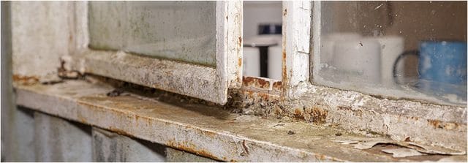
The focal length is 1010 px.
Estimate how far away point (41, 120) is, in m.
2.071
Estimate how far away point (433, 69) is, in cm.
156.2
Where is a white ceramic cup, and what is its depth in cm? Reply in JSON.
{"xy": [358, 60], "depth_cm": 156.2}
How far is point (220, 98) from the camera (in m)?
1.545
